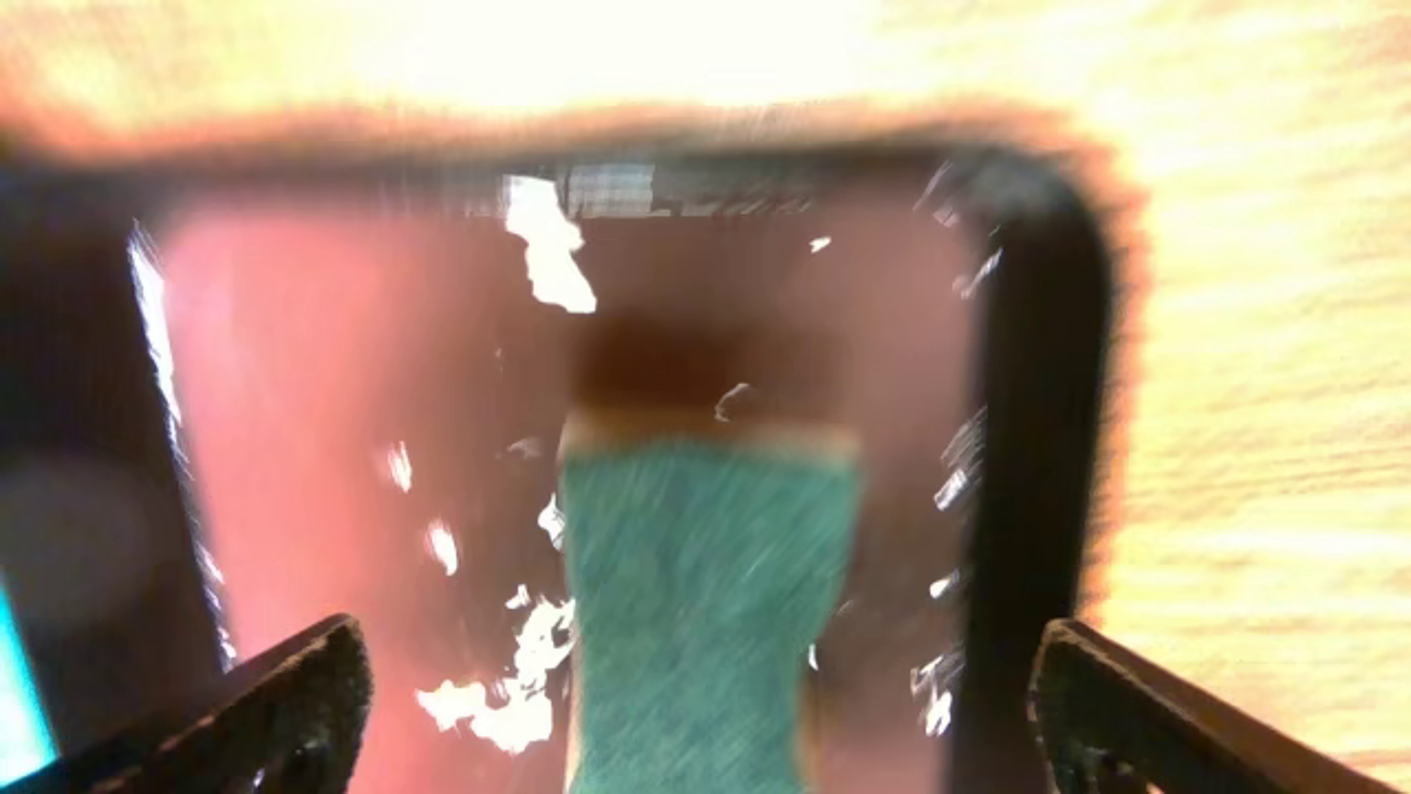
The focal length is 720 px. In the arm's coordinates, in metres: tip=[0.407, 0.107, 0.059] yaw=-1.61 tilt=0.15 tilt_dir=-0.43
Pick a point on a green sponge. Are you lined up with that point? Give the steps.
Green sponge: pixel (708, 550)
Going straight down, the gripper lands at: (684, 481)
Error right in the image ≈ 0.005 m
Error up in the image ≈ -0.016 m
Image right, in the arm's axes = (cos(yaw), sin(yaw)) = (cos(-1.61), sin(-1.61)) = (-0.039, -0.999)
Image up, in the arm's axes = (-sin(yaw), cos(yaw)) = (0.999, -0.039)
Move = error right × image right + error up × image up = 0.005 × (-0.039, -0.999) + (-0.016) × (0.999, -0.039) = (-0.016, -0.004) m
Goal = tip + move = (0.407, 0.107) + (-0.016, -0.004) = (0.391, 0.103) m
Distance to move = √((-0.016)² + (-0.004)²) = 0.016 m
Lined up (within 0.02 m)? 0.016 < 0.02, so yes
